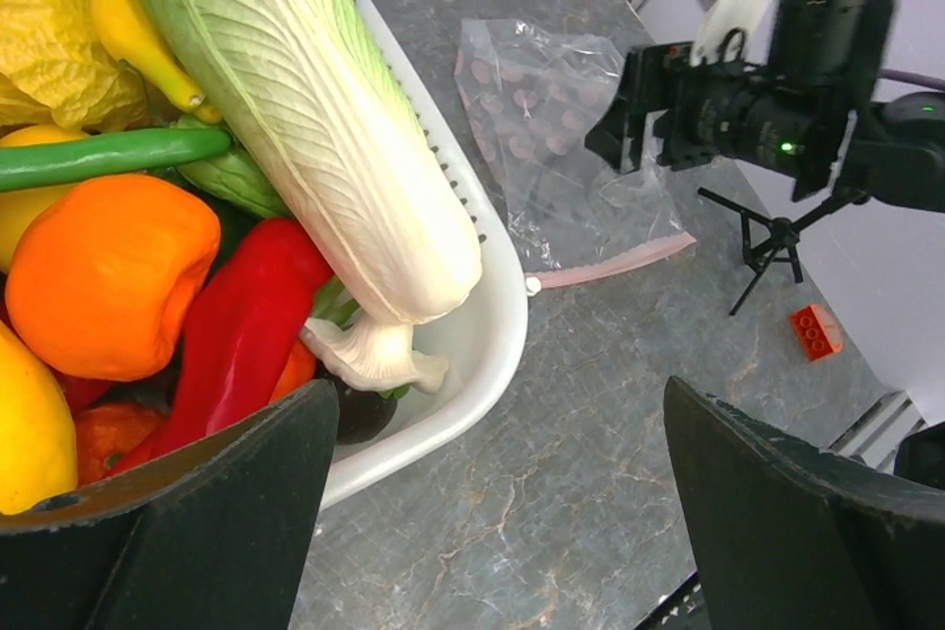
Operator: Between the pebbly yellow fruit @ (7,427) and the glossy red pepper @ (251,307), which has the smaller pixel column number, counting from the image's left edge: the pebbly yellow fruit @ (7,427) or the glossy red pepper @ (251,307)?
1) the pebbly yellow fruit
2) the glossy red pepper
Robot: 1)
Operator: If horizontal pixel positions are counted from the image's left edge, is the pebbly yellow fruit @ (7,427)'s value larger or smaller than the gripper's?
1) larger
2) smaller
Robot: 2)
